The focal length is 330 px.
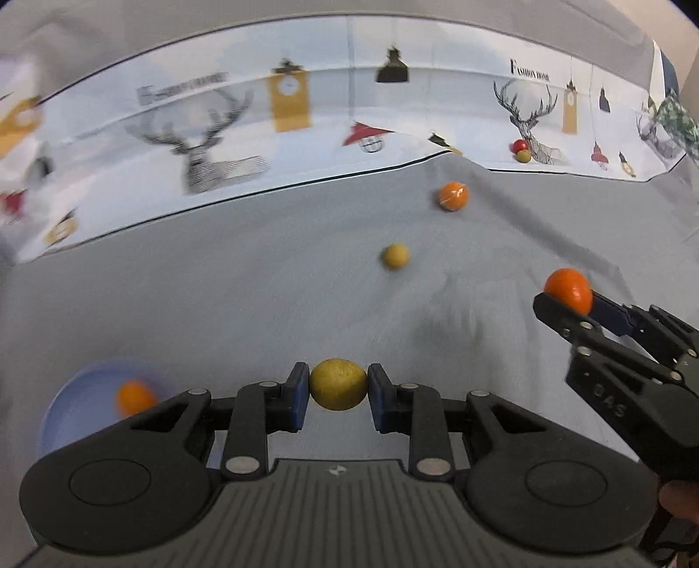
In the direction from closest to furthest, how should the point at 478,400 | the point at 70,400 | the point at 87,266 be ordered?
the point at 478,400 → the point at 70,400 → the point at 87,266

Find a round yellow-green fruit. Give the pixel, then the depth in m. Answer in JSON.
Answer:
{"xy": [339, 383], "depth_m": 0.127}

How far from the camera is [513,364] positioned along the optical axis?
28.8cm

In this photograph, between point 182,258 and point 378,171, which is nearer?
point 182,258

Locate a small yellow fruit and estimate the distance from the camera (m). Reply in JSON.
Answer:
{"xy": [396, 256], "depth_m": 0.333}

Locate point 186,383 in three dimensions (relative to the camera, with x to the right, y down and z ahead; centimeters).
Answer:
(-13.9, 8.2, 26.2)

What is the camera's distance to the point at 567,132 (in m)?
0.528

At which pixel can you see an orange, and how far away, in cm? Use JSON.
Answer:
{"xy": [133, 398], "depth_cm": 22.0}

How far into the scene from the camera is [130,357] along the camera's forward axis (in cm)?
26.6

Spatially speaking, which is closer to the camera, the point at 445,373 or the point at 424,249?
the point at 445,373

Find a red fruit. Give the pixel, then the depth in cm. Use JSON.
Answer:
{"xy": [519, 145], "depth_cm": 48.5}

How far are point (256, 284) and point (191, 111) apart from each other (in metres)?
0.297

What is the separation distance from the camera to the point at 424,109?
18.67 inches

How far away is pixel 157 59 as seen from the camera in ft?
1.001

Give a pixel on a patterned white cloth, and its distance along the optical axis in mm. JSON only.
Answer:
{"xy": [306, 144], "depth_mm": 438}

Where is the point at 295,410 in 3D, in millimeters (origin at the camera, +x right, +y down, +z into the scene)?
(-14, 38, 98)

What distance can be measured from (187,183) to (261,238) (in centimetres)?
15.7

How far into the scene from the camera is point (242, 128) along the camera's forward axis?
0.432 metres

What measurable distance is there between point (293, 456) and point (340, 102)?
0.476 metres

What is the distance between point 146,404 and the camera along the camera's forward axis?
0.222 metres

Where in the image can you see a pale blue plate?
(70, 402)

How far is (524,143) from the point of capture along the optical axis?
48.1 cm

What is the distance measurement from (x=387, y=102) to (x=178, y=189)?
0.345m
